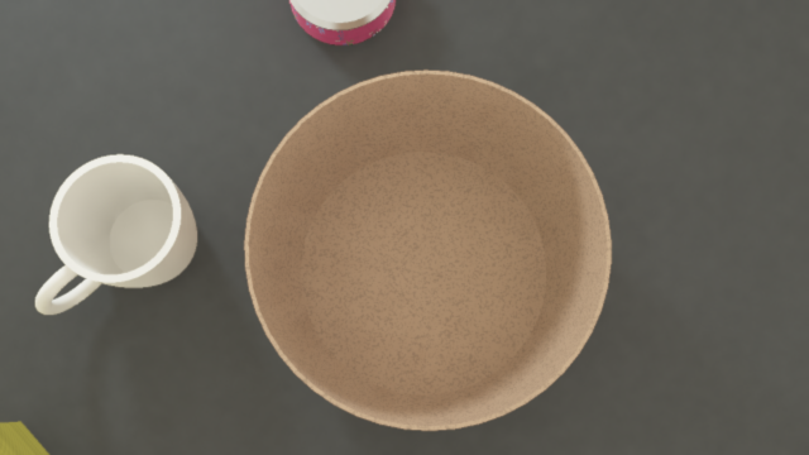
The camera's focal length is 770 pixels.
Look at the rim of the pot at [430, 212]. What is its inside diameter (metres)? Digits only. 0.218
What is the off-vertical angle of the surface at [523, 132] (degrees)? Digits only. 5
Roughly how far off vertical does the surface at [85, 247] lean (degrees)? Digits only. 6
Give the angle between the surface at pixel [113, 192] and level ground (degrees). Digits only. 82
